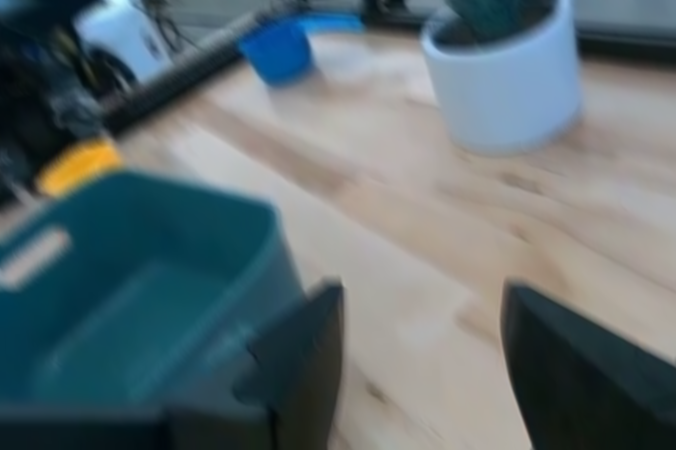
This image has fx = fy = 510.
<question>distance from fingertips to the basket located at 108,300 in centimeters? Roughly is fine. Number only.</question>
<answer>32</answer>
